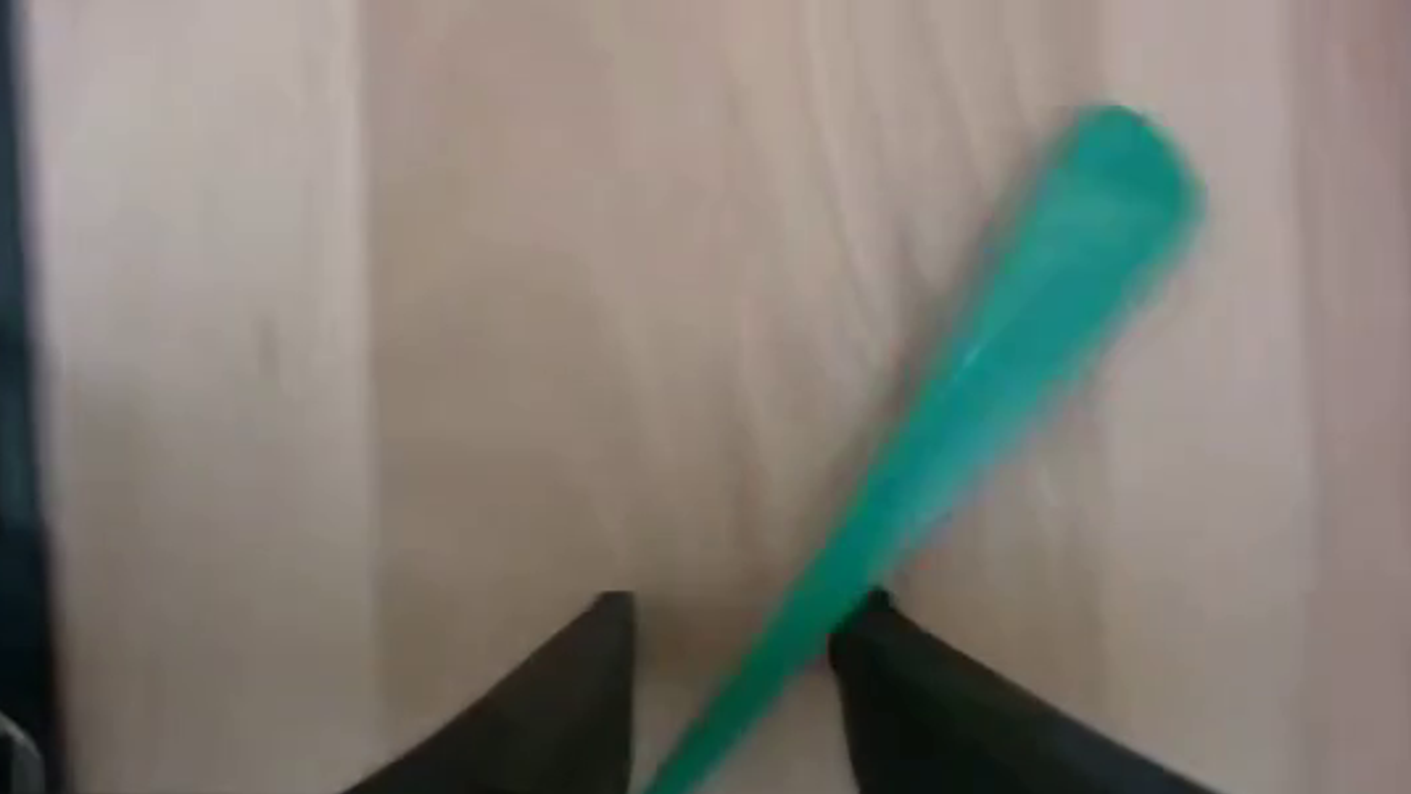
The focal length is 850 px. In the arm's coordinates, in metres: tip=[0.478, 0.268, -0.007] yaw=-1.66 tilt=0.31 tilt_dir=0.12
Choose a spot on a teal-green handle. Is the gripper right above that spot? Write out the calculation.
Teal-green handle: at (1000, 346)
Spot straight below the gripper: (742, 624)
Gap right in the image ≈ 0.028 m
Gap up in the image ≈ 0.035 m
Image right, in the arm's axes = (cos(yaw), sin(yaw)) = (cos(-1.66), sin(-1.66)) = (-0.089, -0.996)
Image up, in the arm's axes = (-sin(yaw), cos(yaw)) = (0.996, -0.089)
Move = gap right · image right + gap up · image up = 0.028 · (-0.089, -0.996) + 0.035 · (0.996, -0.089) = (0.032, -0.031) m
New position = tip + move = (0.478, 0.268) + (0.032, -0.031) = (0.510, 0.237) m
Length of the move = √(0.032² + (-0.031)²) = 0.045 m
Lined up (within 0.02 m)? 0.045 ≥ 0.02, so no
